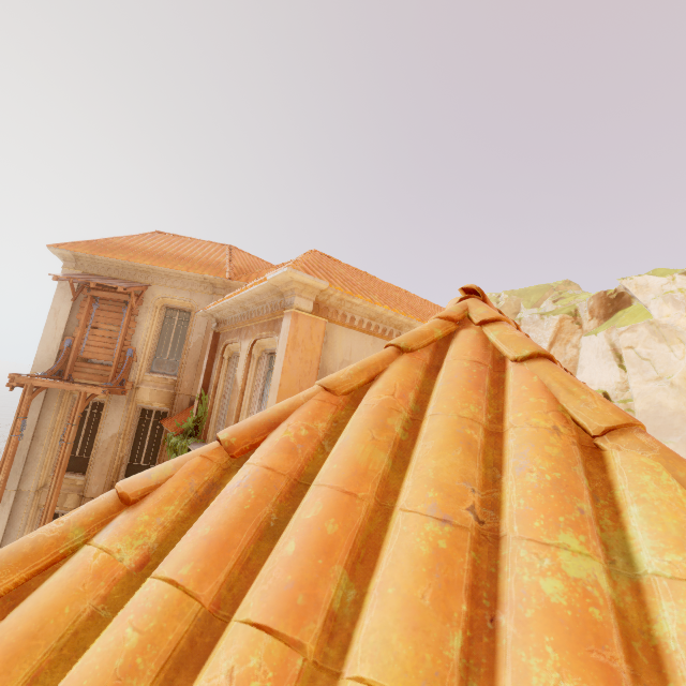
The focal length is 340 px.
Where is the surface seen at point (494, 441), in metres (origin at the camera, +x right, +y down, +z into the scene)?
(0.49, 0.32, 1.11)

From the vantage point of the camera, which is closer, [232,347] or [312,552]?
[312,552]

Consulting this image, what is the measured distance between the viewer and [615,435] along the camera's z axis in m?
1.00

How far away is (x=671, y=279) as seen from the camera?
14391mm

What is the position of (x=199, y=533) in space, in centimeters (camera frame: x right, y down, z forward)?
(-37, 50, 90)

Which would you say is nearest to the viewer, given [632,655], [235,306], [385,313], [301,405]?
[632,655]

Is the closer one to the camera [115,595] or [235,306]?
[115,595]

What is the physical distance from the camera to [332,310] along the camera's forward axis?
7285 millimetres

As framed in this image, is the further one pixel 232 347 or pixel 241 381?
pixel 232 347

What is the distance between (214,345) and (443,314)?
32.8ft

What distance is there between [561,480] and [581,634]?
1.15ft

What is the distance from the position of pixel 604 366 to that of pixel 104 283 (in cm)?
2143

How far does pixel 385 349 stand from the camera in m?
1.61

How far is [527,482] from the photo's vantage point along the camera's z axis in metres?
0.90

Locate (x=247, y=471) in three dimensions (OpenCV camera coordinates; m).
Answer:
(-0.30, 0.40, 1.07)

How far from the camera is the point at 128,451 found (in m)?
12.3

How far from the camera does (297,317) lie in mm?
6695

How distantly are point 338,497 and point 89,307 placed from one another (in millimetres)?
14828

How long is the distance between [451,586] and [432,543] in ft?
0.29

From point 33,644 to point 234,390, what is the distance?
8274 mm

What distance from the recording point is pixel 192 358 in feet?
41.9

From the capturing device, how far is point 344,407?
1.36m

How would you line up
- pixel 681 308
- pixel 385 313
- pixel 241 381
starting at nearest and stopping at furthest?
pixel 385 313, pixel 241 381, pixel 681 308
